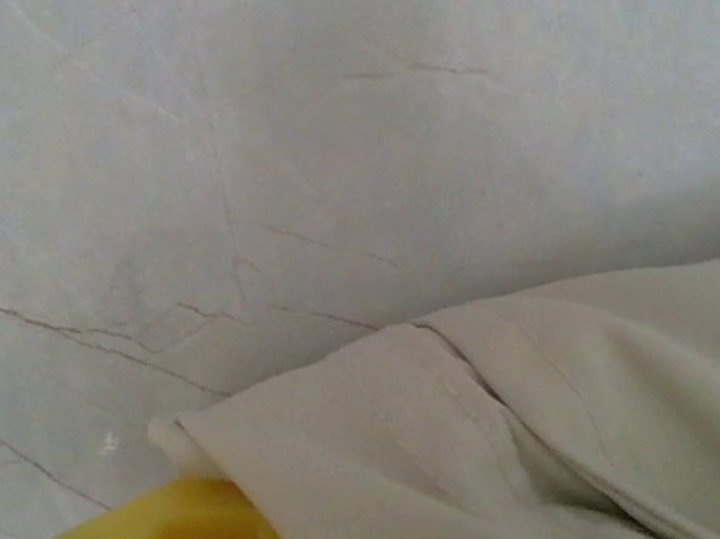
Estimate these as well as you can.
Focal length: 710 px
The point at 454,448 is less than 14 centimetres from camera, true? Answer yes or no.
Yes.
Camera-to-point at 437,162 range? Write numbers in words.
Nine centimetres.
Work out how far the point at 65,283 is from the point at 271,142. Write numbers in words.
Three centimetres.
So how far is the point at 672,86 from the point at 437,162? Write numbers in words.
Three centimetres.
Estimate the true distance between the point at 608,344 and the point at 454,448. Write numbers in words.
Two centimetres.
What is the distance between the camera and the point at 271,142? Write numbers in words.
Nine centimetres.
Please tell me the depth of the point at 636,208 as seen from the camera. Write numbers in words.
Nine centimetres.
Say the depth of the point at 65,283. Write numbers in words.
Nine centimetres.
